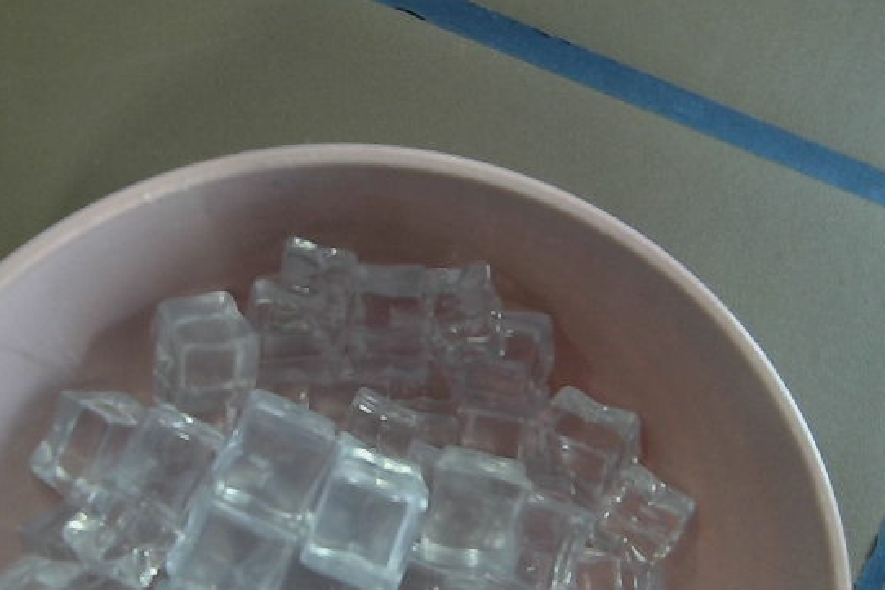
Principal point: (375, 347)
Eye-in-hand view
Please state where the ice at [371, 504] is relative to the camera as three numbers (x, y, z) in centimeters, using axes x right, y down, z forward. [-0.1, 3.7, 17.6]
